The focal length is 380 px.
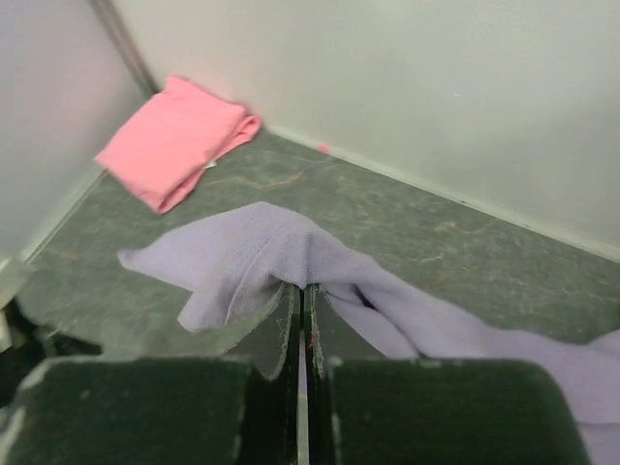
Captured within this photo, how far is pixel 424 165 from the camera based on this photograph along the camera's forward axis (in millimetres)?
631

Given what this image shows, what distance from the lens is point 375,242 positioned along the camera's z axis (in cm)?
62.0

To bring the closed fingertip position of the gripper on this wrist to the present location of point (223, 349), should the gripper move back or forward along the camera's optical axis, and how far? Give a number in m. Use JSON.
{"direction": "forward", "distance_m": 0.412}

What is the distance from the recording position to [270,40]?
22.20 inches

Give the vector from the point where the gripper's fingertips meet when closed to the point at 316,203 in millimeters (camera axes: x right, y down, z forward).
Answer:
(16, -72, 511)

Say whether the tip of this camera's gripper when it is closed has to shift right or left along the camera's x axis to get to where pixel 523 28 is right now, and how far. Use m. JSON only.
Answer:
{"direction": "right", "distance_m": 0.225}

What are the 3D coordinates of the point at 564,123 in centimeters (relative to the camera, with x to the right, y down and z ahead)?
(31.0, -13.3, 45.3)

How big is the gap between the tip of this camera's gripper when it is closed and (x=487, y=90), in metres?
0.436

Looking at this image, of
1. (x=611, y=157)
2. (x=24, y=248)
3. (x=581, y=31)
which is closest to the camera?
(x=581, y=31)

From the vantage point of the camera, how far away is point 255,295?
148mm

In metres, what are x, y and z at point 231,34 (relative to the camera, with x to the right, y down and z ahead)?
(-0.121, -0.312, 0.591)

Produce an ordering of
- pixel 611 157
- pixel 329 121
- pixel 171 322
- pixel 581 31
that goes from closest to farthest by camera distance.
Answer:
pixel 581 31
pixel 611 157
pixel 171 322
pixel 329 121

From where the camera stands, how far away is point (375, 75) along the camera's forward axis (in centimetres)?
52.7

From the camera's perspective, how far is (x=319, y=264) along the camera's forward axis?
14.3 cm

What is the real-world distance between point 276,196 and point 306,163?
0.087 meters

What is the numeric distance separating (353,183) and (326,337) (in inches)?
23.70

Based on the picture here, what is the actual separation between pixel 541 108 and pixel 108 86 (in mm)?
742

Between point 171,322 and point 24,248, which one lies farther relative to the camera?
point 24,248

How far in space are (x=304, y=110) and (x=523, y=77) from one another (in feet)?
1.133

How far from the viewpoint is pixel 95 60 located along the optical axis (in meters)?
0.688

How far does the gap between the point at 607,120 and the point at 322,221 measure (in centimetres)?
39.9

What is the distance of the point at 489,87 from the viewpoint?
461mm

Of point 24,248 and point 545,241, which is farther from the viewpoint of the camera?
point 24,248

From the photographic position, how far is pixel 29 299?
61.6cm

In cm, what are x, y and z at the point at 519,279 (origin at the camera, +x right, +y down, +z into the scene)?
(32.5, 7.1, 57.7)

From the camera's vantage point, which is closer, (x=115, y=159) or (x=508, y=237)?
(x=508, y=237)

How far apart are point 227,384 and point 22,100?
0.766 m
